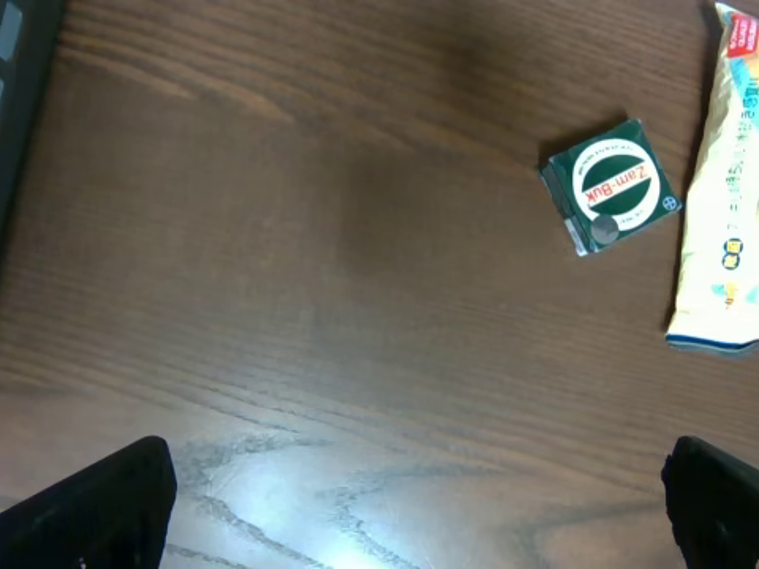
gripper to the teal packet near <606, 180>: go left or go right?
Answer: Pretty sure it's right.
How much farther forward along the tool axis is the teal packet near <606, 180> than the fingertips? Report lengths in cm.
Answer: Roughly 23.0 cm ahead of the tips.
